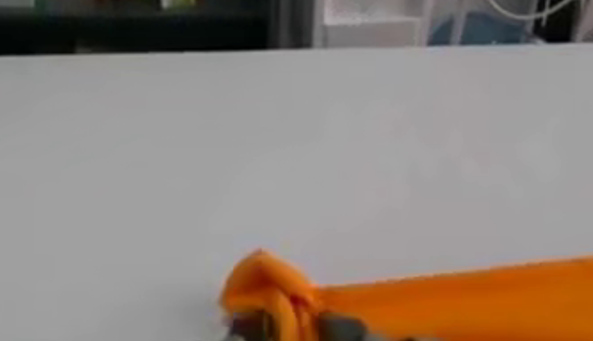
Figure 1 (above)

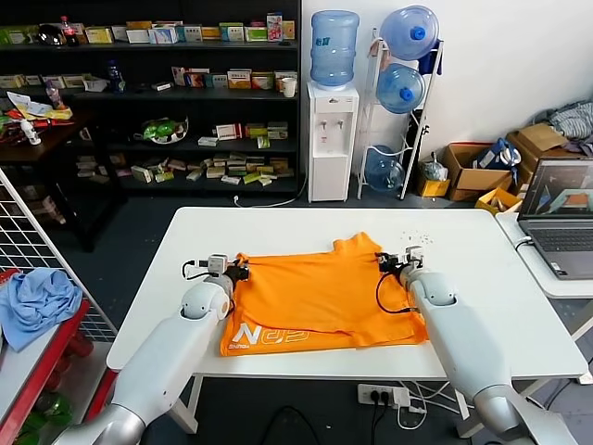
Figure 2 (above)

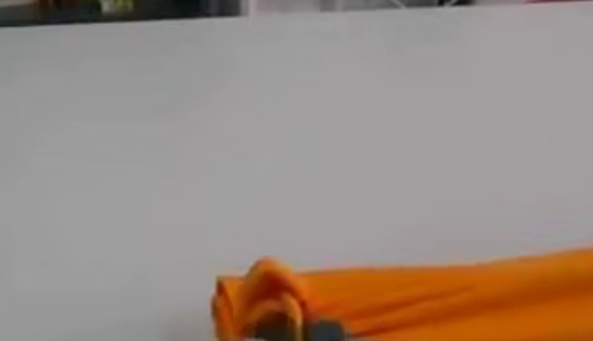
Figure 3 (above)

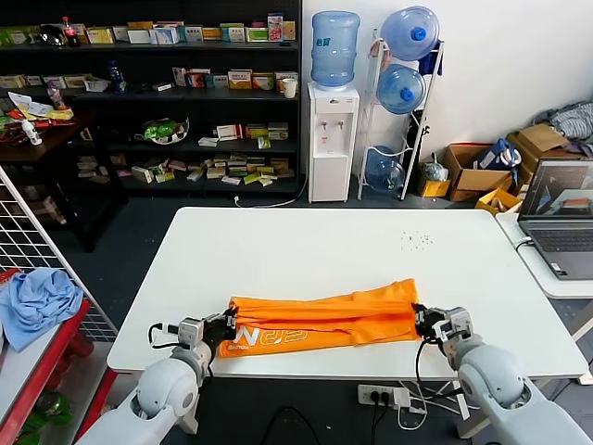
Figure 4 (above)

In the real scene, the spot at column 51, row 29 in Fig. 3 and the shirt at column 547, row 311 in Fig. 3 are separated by 507 mm, point to point.
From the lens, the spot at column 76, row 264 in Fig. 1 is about 251 mm away.
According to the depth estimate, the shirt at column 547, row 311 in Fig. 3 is 267 mm from the camera.
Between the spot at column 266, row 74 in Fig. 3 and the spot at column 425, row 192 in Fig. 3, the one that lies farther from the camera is the spot at column 266, row 74 in Fig. 3.
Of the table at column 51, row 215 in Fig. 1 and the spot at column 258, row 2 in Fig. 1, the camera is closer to the table at column 51, row 215 in Fig. 1.
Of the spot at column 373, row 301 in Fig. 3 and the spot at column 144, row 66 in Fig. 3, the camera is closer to the spot at column 373, row 301 in Fig. 3.
